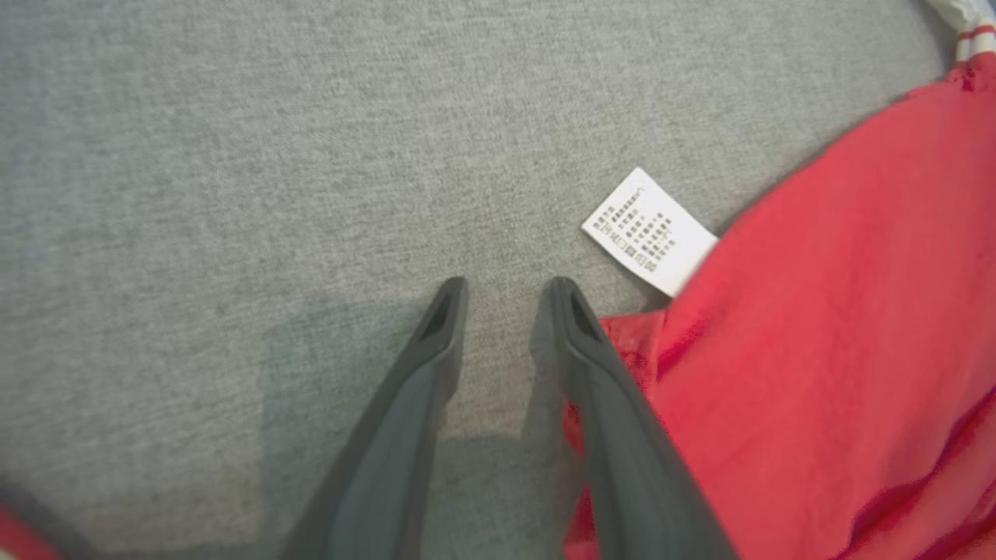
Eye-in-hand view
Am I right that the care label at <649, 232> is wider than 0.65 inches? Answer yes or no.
Yes
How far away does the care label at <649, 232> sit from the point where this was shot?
It's about 10.8 centimeters away.
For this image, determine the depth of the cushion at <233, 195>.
8.3 centimeters, roughly.
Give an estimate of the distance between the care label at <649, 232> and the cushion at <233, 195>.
About 10.5 centimeters, straight-line.
